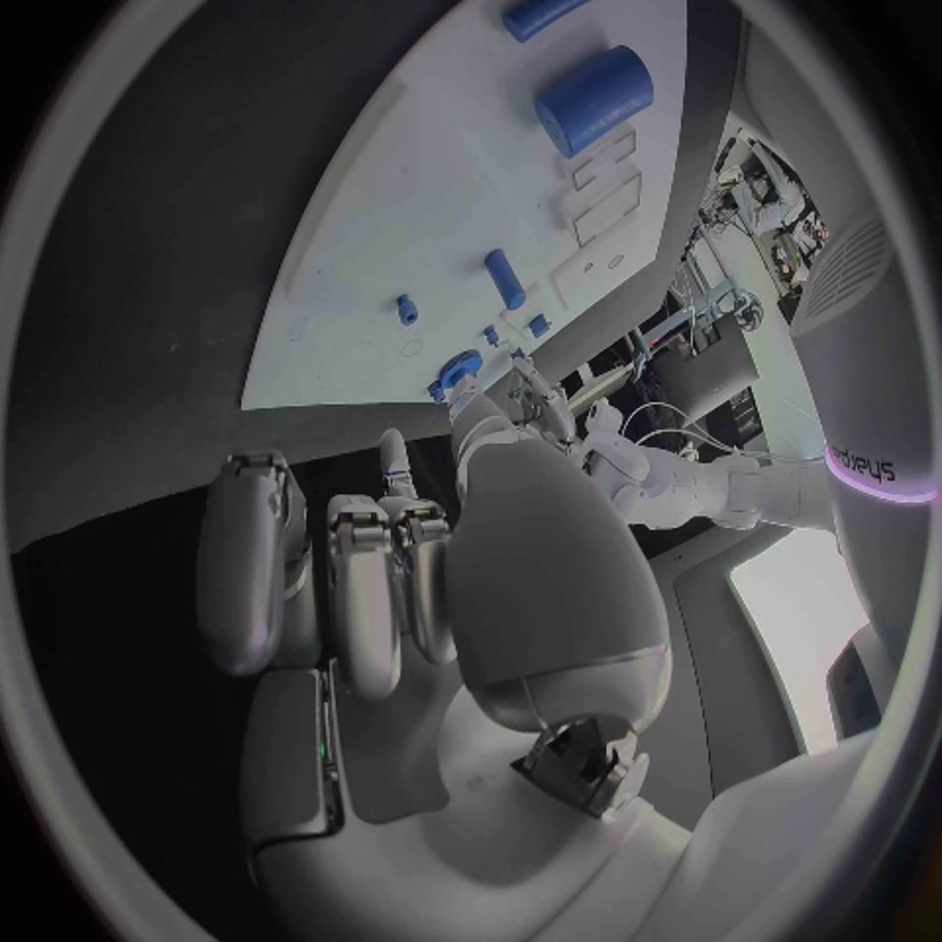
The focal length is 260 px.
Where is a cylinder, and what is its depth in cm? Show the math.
Pixel: (511, 293)
Edge pixels: (491, 251), (519, 306)
Size in pixels = √((519 - 491)² + (306 - 251)²) = 62 px
Actual size ≈ 4.1 cm
Depth = focal length × actual size / size in pixels = 260 × 4.1 / 62 = 17.2 cm
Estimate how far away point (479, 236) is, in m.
0.150
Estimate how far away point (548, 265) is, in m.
0.227
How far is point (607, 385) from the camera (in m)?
1.562
